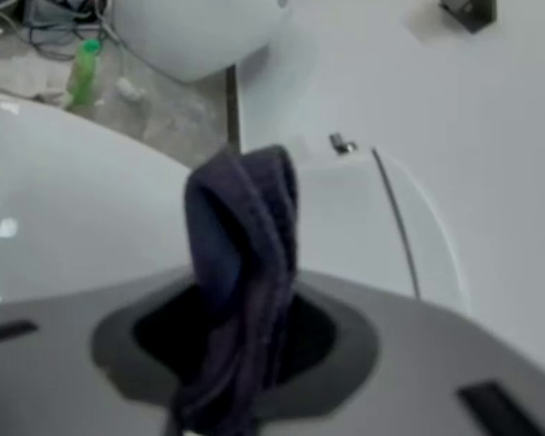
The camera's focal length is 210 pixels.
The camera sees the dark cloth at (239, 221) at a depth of 7.1 cm.
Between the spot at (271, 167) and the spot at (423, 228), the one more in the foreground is the spot at (271, 167).
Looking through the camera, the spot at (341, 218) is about 25.0 cm away.
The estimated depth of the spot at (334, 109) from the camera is 62.3 cm.
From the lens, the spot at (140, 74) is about 59.9 cm away.
